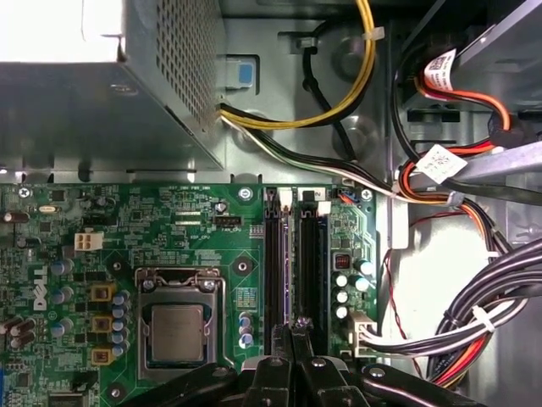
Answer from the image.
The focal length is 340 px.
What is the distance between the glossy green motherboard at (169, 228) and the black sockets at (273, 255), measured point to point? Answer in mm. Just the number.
64

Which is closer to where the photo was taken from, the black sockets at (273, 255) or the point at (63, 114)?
point at (63, 114)

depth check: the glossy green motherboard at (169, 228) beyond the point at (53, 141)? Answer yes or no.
Yes

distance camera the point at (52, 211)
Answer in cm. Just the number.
20.0

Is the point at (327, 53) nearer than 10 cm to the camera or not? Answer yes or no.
No

